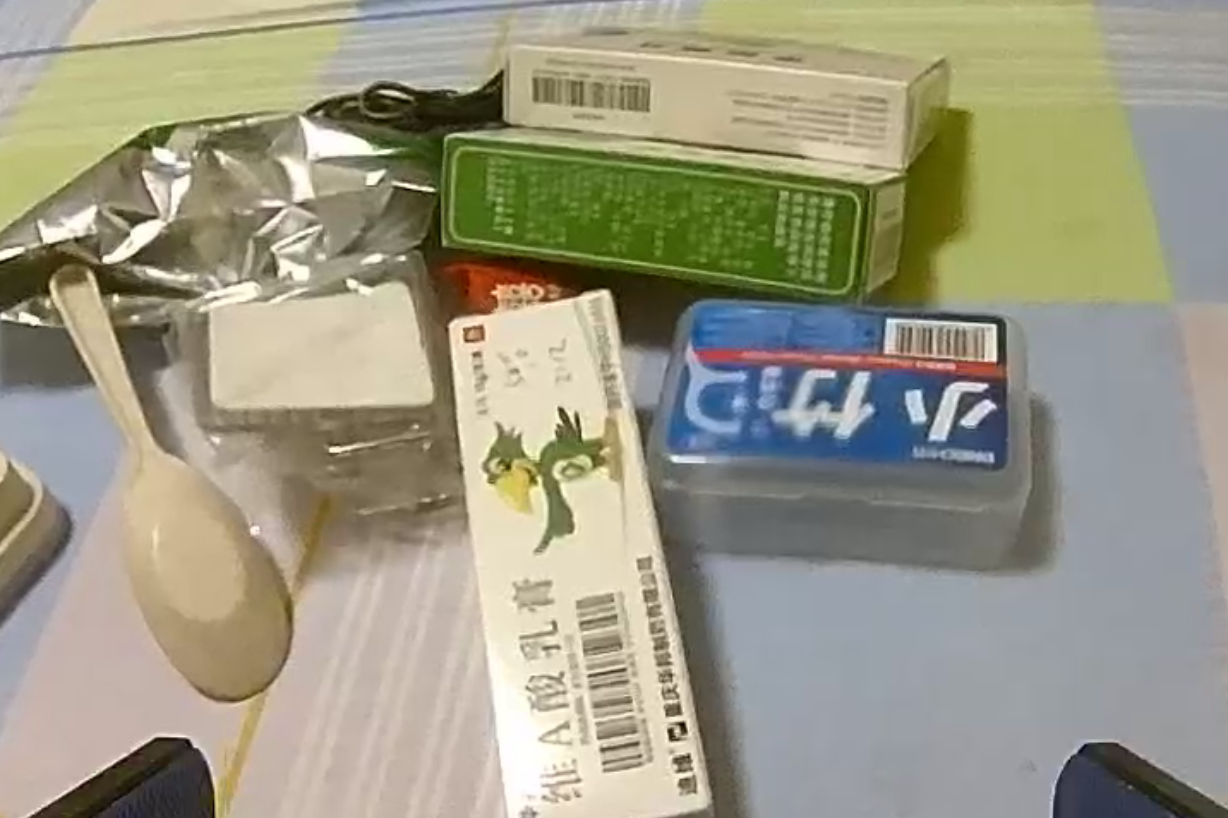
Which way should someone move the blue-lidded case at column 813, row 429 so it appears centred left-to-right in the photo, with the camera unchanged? Left
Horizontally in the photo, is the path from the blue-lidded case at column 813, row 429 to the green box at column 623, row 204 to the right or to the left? Left
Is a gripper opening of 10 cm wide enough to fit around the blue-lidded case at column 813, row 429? Yes
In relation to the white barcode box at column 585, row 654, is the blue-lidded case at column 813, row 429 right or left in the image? Right
